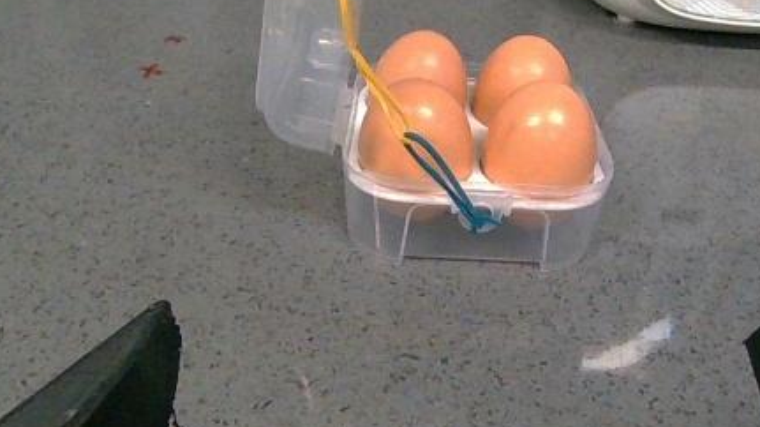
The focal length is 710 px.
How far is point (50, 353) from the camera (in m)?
0.221
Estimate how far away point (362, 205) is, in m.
0.257
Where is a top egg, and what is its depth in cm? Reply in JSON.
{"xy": [425, 55], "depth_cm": 28.5}
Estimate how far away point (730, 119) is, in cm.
38.3
